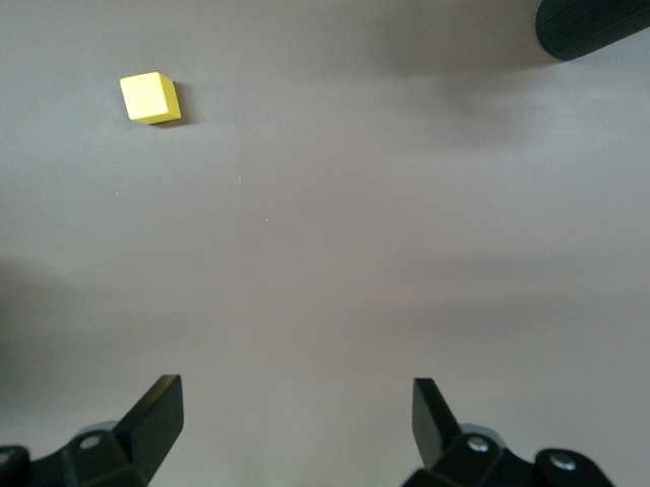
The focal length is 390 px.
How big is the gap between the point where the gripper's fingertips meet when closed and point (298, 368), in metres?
0.459

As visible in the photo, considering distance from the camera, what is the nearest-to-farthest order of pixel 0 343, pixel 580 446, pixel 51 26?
pixel 51 26, pixel 0 343, pixel 580 446

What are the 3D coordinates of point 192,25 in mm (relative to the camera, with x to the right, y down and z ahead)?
(-176, -285, 506)

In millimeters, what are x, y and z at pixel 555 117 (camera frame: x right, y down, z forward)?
(311, -175, 533)

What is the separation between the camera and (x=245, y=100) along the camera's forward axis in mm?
525

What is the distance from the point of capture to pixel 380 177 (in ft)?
1.794

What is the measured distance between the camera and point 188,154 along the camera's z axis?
1.766 feet

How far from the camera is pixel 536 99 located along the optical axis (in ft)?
1.734

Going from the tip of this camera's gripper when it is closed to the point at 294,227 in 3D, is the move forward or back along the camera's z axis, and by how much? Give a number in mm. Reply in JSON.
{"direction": "forward", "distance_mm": 396}

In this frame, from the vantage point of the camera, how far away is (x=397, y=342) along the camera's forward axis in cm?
59.6

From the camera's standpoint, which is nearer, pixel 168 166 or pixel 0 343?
pixel 168 166

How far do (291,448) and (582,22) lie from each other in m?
0.696

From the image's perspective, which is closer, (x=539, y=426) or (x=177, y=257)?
(x=177, y=257)

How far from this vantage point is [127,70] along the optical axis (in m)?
0.516

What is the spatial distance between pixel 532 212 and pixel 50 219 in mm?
687

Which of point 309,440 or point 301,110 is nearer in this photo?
point 301,110

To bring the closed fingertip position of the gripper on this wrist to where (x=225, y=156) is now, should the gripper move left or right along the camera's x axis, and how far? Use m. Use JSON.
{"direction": "left", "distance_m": 0.129}

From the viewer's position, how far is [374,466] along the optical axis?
0.639 m

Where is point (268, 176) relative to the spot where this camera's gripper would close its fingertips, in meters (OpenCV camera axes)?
(-0.071, -0.155, 0.381)

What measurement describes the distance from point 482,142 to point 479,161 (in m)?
0.026

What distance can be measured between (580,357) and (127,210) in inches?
28.07

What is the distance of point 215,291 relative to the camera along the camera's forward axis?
57.7 centimetres

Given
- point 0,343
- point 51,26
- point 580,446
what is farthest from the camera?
point 580,446

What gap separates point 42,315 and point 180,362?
0.215 meters

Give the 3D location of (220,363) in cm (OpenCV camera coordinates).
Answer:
(-16.3, 18.2, 60.0)

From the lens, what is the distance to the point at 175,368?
1.971ft

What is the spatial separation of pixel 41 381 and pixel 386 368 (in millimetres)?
534
